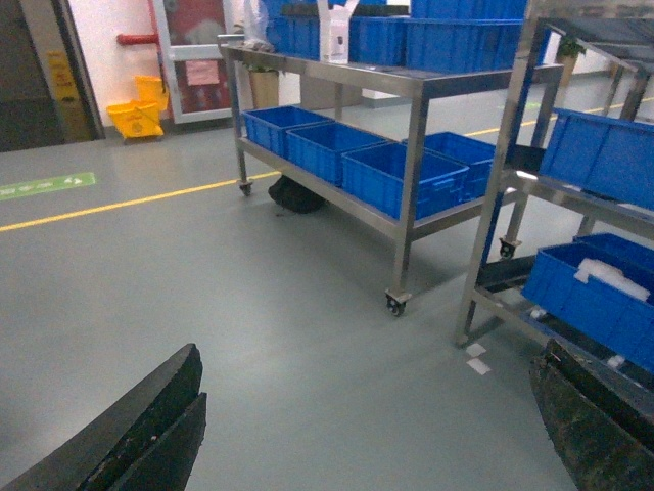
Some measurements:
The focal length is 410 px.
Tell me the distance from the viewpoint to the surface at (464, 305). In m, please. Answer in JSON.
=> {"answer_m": 1.41}
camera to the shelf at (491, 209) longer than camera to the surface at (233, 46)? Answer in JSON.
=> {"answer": false}
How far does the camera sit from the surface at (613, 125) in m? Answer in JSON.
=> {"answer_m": 0.95}
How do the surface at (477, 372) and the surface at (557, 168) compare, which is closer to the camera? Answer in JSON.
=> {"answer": "surface at (557, 168)"}
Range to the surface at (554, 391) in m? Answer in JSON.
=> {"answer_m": 0.09}
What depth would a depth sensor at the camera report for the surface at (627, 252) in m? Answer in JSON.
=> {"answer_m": 1.39}
